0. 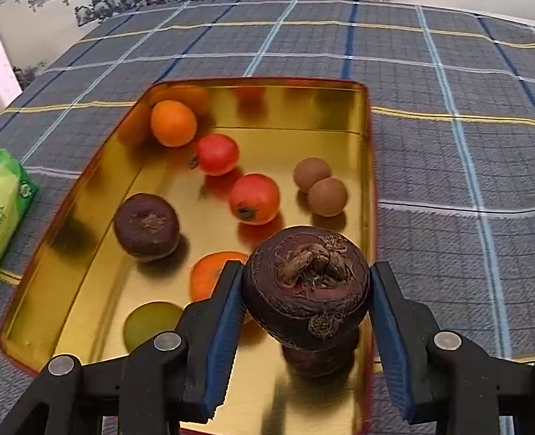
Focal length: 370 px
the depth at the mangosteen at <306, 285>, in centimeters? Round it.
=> 10
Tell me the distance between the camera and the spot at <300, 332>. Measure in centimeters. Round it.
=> 10
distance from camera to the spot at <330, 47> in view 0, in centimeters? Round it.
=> 40
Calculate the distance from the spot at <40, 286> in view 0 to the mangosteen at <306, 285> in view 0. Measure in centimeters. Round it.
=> 16
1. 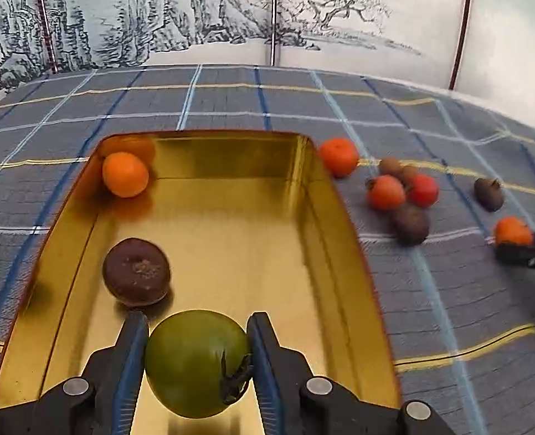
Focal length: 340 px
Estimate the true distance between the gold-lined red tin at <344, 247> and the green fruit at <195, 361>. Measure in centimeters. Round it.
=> 14
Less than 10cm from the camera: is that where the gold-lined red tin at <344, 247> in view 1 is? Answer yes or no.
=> No
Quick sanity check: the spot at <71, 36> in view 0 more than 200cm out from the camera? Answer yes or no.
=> No
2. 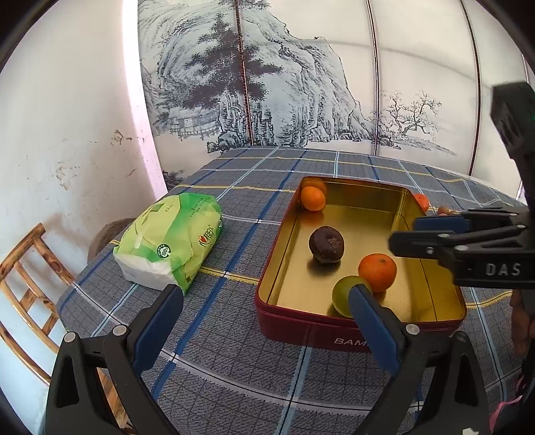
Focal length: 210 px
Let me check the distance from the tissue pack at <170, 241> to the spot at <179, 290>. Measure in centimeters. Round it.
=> 12
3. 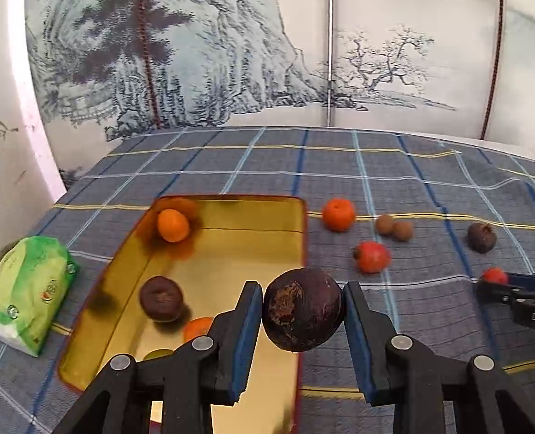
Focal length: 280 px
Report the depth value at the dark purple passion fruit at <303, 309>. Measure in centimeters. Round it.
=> 11
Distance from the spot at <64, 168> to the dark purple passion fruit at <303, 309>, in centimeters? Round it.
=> 110
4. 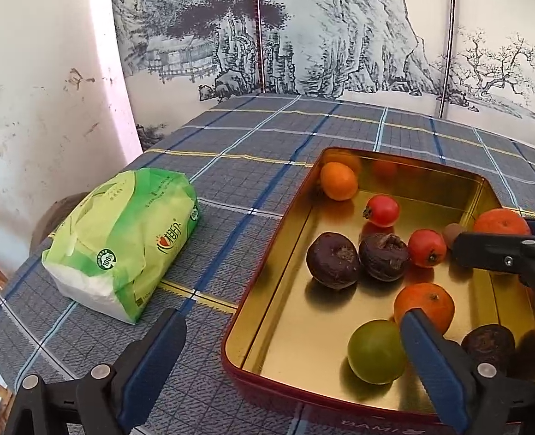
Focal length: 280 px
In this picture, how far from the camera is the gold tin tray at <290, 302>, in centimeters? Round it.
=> 19
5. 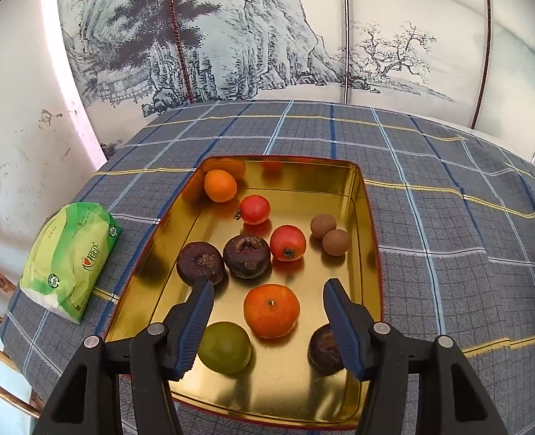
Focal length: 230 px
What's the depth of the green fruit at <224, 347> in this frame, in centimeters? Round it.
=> 13
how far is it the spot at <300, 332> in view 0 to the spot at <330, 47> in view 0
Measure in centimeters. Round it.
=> 38
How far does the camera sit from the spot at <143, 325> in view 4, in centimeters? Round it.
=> 18
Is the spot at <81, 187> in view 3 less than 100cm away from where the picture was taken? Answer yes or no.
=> Yes
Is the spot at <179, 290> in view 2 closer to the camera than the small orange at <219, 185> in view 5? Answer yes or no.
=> Yes
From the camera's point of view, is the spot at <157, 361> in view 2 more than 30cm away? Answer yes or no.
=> No
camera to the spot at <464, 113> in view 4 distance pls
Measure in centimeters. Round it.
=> 59
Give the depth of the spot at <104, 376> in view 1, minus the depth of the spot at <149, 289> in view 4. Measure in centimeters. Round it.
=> -12
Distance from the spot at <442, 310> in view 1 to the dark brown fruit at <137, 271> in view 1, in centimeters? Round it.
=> 21
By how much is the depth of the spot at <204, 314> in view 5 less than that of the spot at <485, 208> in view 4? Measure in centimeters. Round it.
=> 12
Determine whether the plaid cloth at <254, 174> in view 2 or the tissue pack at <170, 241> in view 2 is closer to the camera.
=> tissue pack
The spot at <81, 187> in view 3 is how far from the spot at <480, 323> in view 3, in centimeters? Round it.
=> 66
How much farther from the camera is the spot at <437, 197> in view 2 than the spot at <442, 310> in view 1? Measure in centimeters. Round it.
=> 12
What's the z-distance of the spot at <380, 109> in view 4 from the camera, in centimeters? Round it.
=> 56
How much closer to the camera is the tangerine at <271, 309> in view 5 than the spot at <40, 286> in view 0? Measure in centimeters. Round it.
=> 3
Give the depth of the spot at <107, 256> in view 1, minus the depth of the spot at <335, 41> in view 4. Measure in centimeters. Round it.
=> -42
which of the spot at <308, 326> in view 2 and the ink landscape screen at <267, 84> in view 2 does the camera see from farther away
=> ink landscape screen at <267, 84> in view 2
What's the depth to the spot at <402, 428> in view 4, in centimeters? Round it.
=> 9
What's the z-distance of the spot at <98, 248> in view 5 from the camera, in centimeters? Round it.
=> 20
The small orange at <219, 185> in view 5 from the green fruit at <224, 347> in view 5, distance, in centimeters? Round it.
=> 17
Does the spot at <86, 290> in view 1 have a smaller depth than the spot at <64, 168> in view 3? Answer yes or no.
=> Yes
